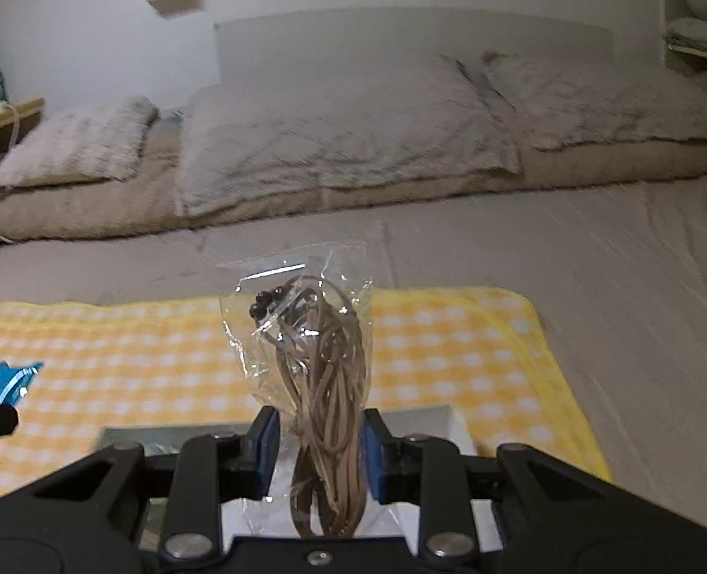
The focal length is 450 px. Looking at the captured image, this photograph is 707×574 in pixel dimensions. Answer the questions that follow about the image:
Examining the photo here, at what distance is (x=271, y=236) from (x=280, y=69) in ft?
1.849

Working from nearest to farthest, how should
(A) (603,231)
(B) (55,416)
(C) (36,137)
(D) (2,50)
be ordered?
1. (B) (55,416)
2. (A) (603,231)
3. (C) (36,137)
4. (D) (2,50)

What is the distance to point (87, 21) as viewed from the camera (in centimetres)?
91.6

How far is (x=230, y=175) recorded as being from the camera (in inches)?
32.50

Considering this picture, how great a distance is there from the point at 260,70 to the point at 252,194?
461 millimetres

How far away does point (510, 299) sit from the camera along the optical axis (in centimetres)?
54.6

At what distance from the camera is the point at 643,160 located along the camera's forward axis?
86.1 cm

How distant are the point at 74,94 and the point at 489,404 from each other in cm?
130.7

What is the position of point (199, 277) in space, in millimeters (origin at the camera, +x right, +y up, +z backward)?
(-239, 17, -670)

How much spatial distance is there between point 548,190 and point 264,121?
2.027 feet

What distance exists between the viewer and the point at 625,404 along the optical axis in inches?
15.26

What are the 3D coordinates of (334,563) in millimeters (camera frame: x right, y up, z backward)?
(-2, -37, -52)

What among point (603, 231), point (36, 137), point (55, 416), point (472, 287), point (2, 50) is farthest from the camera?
point (2, 50)

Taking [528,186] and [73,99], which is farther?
[73,99]

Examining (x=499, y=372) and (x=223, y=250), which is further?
(x=223, y=250)

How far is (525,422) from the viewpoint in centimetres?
38.9

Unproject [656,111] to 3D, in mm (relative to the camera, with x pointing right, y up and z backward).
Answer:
(765, 445, -864)

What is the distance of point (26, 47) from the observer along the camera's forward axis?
914 millimetres

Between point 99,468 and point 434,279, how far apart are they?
0.570m

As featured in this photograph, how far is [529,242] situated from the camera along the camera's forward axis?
693 millimetres

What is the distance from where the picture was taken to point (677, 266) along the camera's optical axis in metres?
0.590

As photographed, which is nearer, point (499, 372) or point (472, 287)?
point (499, 372)

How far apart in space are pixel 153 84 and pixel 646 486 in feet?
4.334
